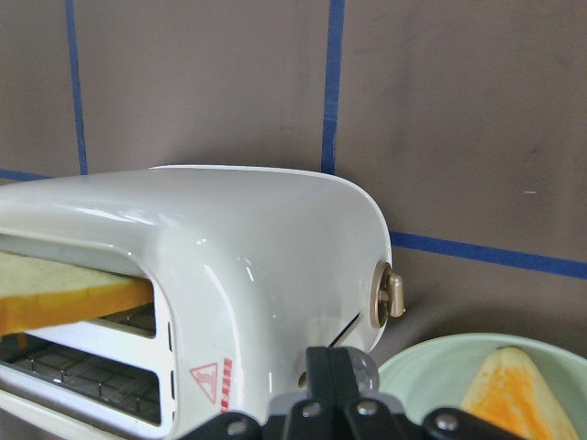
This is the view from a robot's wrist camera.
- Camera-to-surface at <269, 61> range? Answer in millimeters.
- 294 mm
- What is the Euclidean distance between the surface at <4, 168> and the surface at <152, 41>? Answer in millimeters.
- 245 mm
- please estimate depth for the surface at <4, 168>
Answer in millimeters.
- 449 mm
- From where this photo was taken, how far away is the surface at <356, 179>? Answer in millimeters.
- 288 mm
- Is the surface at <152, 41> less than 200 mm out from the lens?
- no
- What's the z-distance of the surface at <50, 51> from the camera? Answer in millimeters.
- 379 mm
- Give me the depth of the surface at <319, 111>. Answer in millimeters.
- 287 mm
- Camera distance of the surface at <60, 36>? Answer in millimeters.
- 370 mm
